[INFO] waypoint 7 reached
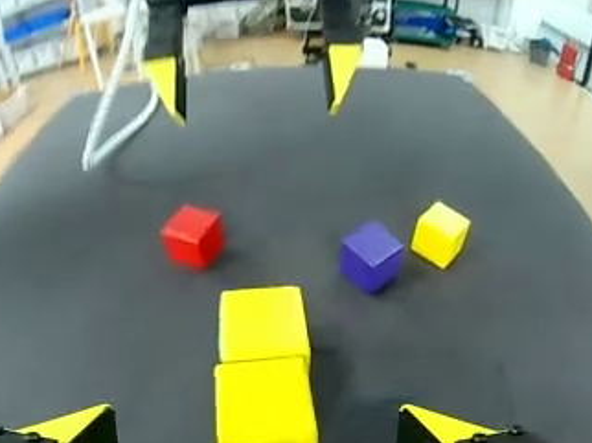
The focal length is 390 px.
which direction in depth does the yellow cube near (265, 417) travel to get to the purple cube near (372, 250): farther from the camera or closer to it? farther
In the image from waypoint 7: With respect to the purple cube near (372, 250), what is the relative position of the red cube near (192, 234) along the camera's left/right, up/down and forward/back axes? 11.8 centimetres to the left, 1.2 centimetres up and 1.8 centimetres forward
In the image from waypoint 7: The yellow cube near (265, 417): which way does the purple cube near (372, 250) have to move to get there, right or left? left
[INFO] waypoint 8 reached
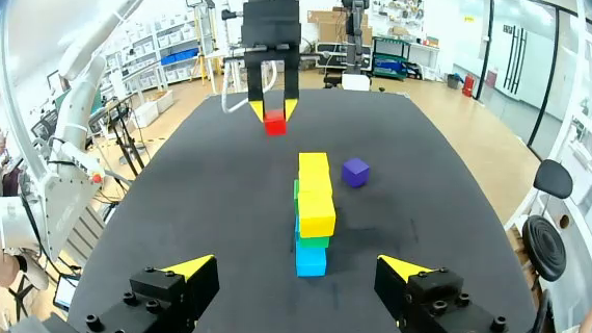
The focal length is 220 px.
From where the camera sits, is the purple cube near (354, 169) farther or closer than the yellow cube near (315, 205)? farther
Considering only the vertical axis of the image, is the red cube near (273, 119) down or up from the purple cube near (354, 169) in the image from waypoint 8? up
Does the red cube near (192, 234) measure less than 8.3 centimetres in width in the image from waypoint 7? yep
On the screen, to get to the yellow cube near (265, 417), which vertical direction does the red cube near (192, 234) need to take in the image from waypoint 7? down
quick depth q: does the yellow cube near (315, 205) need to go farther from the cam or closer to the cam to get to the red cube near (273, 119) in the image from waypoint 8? farther
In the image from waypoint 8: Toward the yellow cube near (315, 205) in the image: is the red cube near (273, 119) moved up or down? down
